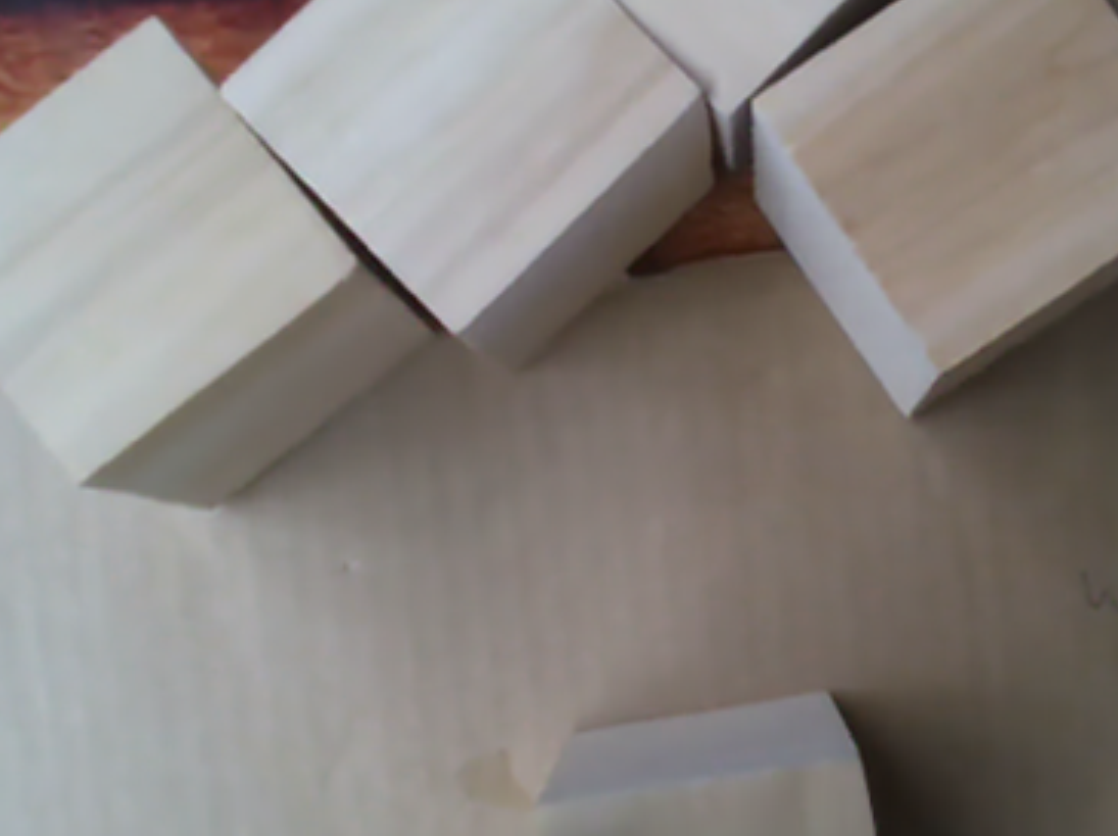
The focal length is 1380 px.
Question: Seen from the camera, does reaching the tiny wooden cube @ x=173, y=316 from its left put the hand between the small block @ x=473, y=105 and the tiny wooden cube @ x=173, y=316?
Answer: no

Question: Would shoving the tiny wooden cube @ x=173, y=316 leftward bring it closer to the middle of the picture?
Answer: no

